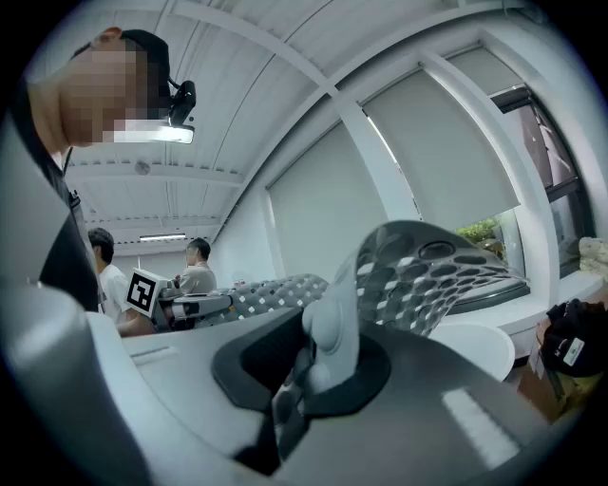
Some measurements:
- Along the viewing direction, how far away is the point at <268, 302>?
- ~28.9 centimeters
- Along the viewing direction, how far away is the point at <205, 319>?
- ~20.2 centimeters
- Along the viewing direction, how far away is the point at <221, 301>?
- ~22.7 centimeters
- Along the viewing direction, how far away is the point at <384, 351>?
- ~5.1 centimeters
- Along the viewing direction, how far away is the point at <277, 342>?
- ~7.7 centimeters
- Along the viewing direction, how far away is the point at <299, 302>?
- ~31.5 centimeters
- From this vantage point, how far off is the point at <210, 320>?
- ~20.6 centimeters
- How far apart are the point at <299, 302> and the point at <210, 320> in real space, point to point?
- ~18.8 centimeters
